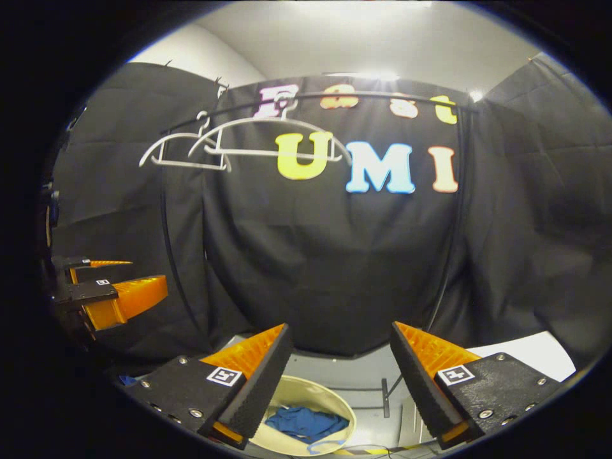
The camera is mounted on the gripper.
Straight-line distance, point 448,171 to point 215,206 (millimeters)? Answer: 1334
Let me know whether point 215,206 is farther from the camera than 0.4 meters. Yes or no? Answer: Yes
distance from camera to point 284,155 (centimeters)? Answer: 102.5
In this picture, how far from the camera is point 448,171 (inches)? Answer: 34.4
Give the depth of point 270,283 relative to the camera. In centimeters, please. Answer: 107.2
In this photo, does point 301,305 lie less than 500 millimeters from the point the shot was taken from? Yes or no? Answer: No
